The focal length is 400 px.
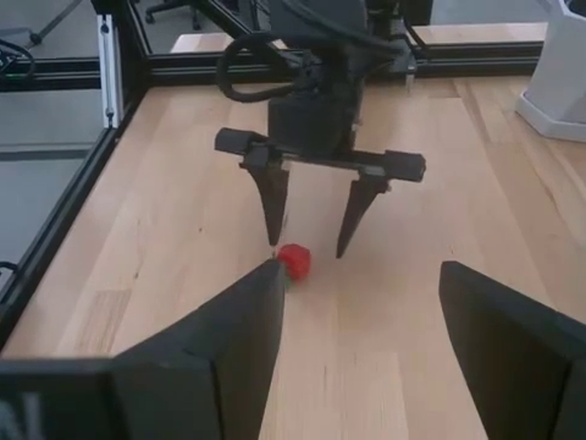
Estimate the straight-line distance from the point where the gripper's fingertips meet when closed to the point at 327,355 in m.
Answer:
0.226

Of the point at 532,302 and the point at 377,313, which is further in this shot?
the point at 377,313

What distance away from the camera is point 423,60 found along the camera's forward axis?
0.593 meters

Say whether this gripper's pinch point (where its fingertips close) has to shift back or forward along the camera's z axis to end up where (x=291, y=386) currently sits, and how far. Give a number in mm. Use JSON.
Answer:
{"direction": "forward", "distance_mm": 193}

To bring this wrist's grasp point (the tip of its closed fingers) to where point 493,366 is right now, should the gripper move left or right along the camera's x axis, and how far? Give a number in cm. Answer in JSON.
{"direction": "right", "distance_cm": 1.9}

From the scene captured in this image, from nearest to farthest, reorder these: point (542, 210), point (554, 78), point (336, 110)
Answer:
point (336, 110)
point (542, 210)
point (554, 78)

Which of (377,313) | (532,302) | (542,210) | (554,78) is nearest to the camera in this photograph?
(532,302)

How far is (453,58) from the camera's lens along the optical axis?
0.594 metres

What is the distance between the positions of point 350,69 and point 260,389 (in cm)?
26.5

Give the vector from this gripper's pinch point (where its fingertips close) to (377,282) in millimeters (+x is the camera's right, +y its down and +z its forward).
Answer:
(57, 39, 248)

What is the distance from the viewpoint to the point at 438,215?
40.3 cm

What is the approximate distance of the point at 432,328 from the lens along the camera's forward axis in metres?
0.321

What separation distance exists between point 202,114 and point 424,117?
0.311 meters

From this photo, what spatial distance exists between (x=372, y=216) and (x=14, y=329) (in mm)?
342

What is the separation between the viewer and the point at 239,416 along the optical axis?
74 mm

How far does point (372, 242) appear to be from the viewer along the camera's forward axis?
0.388m

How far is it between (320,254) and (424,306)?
10.8 centimetres

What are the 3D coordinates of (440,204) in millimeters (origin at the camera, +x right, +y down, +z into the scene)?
(159, -16, 414)

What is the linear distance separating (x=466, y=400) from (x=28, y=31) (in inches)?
139.63

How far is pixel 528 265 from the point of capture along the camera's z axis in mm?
351

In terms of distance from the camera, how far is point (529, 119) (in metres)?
0.492

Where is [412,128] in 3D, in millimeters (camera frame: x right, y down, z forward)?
(158, -120, 511)

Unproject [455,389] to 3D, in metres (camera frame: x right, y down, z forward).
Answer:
(0.122, 0.127, 0.285)

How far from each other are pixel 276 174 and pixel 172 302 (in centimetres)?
14.7

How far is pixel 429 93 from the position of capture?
565 mm

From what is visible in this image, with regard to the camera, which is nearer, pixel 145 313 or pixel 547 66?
pixel 145 313

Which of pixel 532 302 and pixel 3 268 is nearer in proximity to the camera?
pixel 532 302
